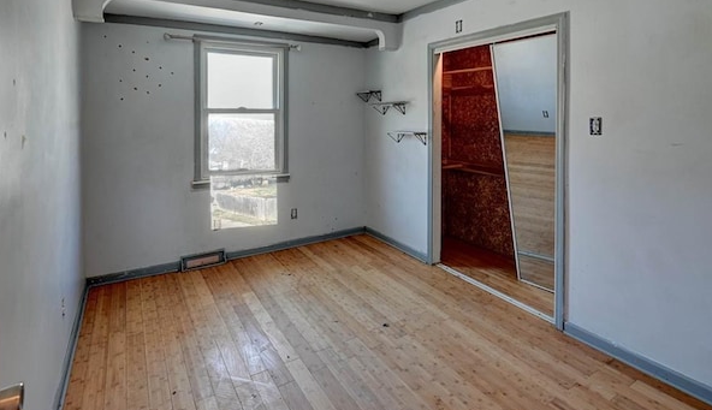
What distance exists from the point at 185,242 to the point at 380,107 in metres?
2.50

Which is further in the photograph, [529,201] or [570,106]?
[529,201]

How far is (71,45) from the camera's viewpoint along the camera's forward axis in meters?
2.94

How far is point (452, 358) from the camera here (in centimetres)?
259

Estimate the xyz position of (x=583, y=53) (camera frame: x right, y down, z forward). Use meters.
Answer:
(1.41, -0.94, 2.64)

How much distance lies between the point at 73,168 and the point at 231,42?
74.7 inches

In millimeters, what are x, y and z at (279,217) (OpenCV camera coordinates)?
(-835, 132, 4753)

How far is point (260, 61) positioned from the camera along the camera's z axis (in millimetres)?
4492

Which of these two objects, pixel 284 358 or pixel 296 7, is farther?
pixel 296 7

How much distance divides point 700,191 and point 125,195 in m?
4.16

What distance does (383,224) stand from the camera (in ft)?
16.5

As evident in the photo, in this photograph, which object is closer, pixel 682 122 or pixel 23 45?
pixel 23 45

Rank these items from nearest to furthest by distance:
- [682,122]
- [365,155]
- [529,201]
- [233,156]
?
[682,122], [529,201], [233,156], [365,155]

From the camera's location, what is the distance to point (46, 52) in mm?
2036

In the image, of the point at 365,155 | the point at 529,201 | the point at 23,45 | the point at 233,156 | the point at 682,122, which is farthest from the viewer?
the point at 365,155

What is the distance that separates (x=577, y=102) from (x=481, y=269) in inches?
75.8

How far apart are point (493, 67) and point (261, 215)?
2.72m

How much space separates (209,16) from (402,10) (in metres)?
1.76

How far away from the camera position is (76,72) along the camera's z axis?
3209mm

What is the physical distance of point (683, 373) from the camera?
226 cm

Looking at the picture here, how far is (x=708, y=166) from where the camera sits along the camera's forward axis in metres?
2.09

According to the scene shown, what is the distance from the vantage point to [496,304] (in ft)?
11.0

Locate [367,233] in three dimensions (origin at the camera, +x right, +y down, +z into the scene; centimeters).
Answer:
(14, 36, 532)
